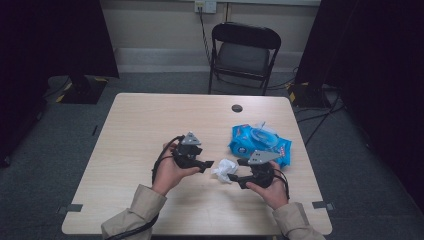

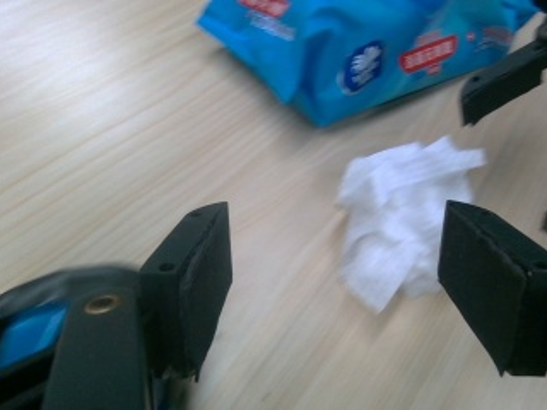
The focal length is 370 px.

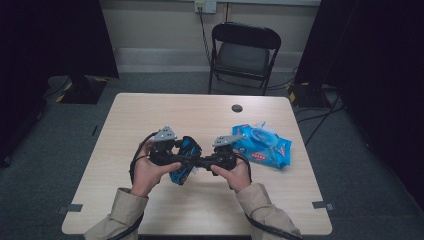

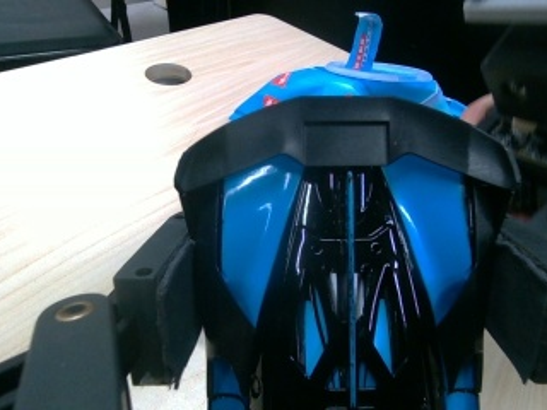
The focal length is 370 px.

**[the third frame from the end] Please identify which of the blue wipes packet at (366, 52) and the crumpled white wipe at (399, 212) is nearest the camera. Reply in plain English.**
The crumpled white wipe is closer to the camera.

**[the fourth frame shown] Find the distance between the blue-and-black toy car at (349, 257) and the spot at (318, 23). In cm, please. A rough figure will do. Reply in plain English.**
Roughly 108 centimeters in a straight line.

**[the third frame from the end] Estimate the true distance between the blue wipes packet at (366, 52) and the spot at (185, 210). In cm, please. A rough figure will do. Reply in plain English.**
Approximately 14 centimeters.

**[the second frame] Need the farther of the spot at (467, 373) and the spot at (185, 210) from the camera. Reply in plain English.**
The spot at (185, 210) is farther.

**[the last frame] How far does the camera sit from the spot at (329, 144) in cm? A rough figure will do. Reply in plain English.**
7 centimeters.

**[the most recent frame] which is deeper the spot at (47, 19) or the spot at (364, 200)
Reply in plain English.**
The spot at (47, 19) sits farther back.

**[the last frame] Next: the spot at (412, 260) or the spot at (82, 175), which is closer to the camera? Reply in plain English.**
Closer: the spot at (412, 260)

